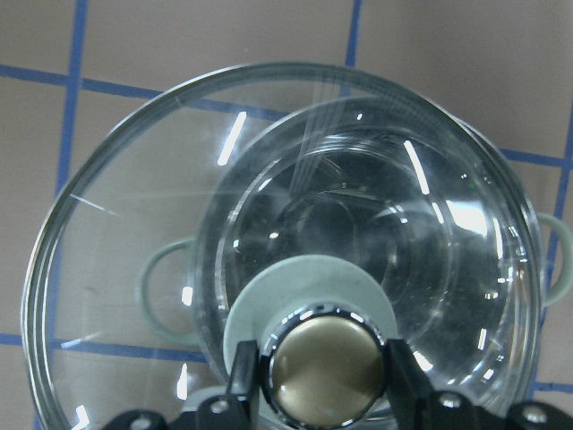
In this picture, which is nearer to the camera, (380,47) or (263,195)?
(263,195)

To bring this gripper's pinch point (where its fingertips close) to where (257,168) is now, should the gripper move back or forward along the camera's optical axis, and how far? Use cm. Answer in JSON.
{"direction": "forward", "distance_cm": 5.4}

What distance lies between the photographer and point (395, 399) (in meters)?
0.143

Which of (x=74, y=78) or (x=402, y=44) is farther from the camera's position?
(x=402, y=44)

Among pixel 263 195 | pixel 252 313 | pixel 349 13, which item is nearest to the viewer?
pixel 252 313

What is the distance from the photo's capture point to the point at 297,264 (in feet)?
0.565

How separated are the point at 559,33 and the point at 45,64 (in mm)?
488

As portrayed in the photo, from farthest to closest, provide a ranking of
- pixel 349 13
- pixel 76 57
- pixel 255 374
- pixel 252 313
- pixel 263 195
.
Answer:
pixel 349 13
pixel 76 57
pixel 263 195
pixel 252 313
pixel 255 374

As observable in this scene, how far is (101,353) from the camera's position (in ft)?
1.246

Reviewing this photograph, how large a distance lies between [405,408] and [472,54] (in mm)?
377

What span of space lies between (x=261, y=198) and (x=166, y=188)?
186 millimetres

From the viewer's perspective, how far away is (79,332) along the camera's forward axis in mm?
373

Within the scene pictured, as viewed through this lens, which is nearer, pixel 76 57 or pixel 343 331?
pixel 343 331

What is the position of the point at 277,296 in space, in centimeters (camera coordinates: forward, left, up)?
(17.0, 0.5, -3.4)

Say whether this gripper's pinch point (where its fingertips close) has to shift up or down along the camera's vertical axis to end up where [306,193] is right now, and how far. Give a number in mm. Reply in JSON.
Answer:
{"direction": "up", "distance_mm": 69}

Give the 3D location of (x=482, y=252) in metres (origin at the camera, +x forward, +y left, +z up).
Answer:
(0.221, -0.103, -0.020)

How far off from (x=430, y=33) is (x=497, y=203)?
251 mm

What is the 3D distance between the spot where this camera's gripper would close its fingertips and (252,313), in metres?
0.035

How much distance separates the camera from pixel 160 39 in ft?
1.216

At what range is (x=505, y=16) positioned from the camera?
0.404m

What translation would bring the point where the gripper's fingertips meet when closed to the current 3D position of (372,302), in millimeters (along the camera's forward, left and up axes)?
(10, -22, 22)

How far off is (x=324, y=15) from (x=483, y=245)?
0.269 meters

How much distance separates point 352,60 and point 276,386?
327 millimetres

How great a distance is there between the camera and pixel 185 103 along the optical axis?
199mm

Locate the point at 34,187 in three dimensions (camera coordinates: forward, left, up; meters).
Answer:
(0.367, 0.228, 0.024)

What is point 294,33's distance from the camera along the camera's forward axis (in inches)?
15.08

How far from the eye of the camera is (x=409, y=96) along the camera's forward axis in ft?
0.668
